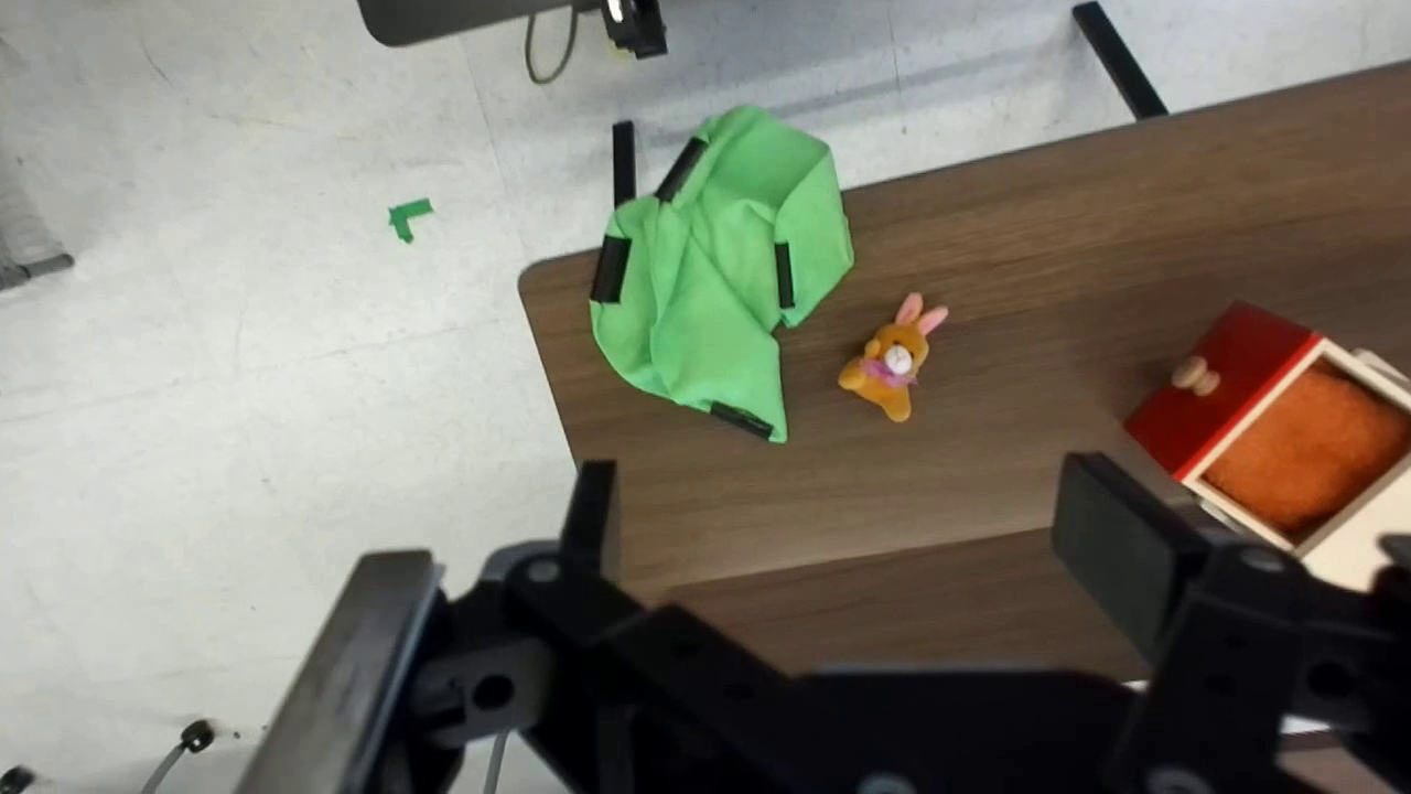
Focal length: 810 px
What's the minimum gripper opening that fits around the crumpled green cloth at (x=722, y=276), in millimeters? 164
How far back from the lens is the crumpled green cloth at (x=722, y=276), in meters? 0.573
